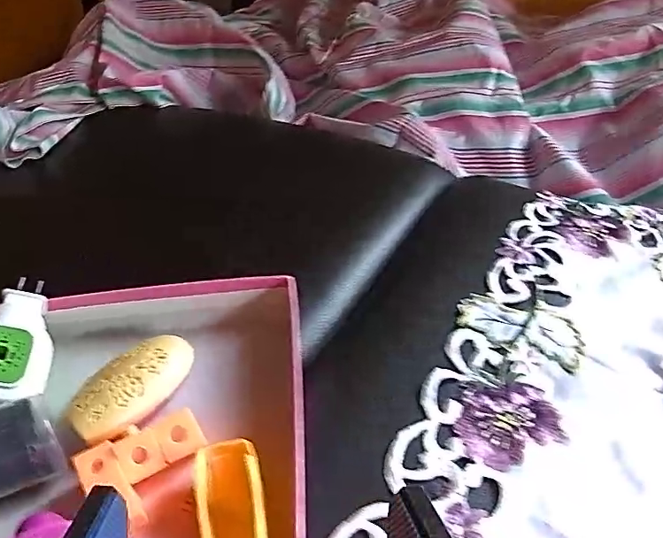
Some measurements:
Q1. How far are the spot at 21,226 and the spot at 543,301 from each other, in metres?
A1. Approx. 0.418 meters

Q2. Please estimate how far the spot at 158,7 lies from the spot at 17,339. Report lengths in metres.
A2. Approx. 0.619 meters

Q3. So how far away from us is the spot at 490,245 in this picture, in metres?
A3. Approx. 0.363 meters

